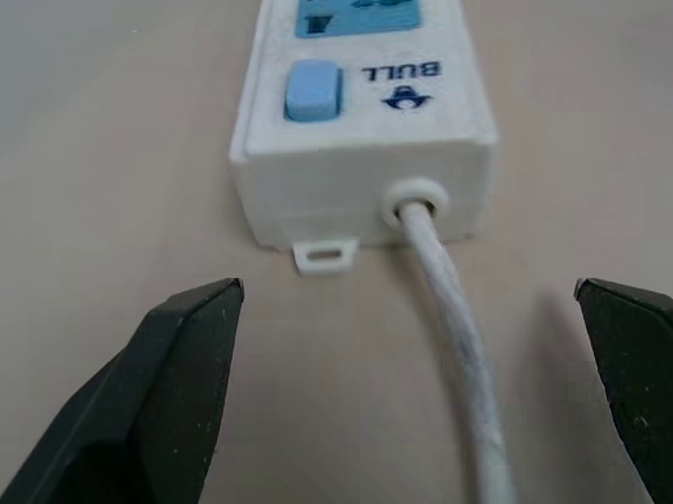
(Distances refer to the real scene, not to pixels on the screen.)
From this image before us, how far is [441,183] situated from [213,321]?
5.5cm

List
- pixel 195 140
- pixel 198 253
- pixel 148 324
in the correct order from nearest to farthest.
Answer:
pixel 148 324, pixel 198 253, pixel 195 140

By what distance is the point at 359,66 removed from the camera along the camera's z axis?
120mm

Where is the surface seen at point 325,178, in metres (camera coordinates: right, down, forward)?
(-0.002, -0.016, 0.109)

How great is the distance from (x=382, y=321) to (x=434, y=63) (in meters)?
0.061

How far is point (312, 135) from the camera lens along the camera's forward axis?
106mm

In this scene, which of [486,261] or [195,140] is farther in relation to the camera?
[195,140]

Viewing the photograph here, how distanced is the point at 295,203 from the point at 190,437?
5.7cm

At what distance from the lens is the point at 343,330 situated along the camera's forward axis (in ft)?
0.371

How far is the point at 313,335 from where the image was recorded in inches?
4.44

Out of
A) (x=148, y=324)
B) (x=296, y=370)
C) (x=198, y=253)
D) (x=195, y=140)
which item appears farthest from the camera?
(x=195, y=140)

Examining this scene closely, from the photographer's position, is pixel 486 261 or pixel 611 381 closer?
pixel 611 381

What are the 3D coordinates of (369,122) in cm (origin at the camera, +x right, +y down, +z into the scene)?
(0.7, -2.7, 10.7)

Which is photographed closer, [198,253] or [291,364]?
[291,364]

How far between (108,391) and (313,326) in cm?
5.5

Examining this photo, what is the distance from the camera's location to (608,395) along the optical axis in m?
0.086

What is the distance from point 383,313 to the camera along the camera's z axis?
0.115m

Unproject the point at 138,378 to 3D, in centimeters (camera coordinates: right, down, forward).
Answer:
(-2.5, 1.6, 6.5)

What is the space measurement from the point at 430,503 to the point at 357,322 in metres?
0.040

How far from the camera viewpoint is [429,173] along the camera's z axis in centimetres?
10.8

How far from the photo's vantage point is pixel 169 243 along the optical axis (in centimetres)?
13.4

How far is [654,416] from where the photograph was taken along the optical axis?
0.073m

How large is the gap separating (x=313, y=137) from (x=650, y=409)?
77 millimetres
